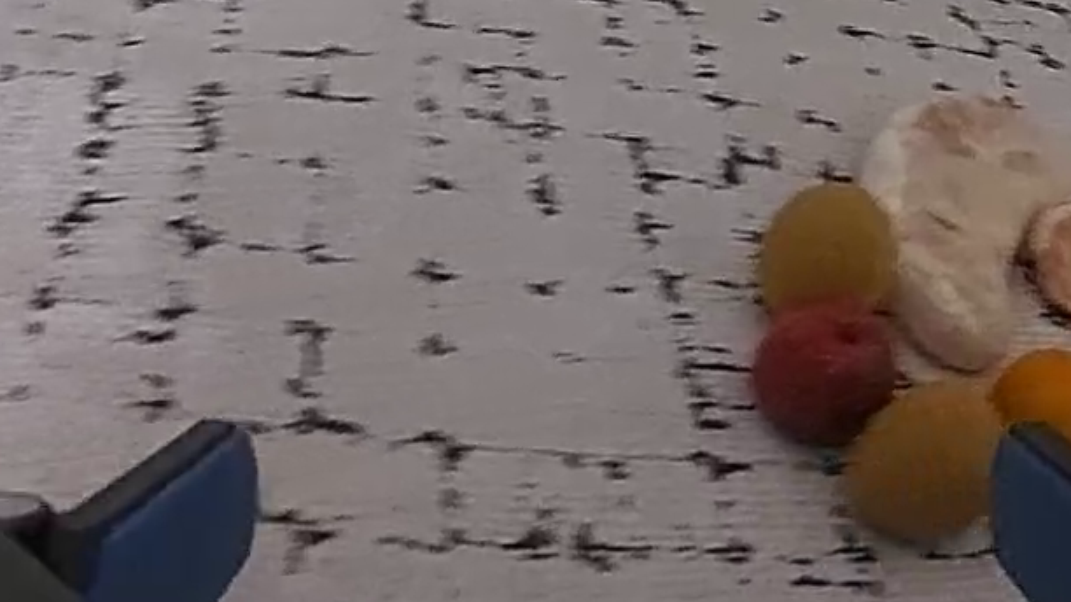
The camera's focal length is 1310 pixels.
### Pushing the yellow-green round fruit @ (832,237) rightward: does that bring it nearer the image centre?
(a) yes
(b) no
b

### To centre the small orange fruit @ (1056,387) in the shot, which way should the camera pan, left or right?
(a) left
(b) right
b

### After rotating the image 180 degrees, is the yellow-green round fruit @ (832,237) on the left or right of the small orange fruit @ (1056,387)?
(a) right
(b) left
a

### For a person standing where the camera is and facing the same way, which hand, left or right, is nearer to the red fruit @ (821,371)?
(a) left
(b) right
b

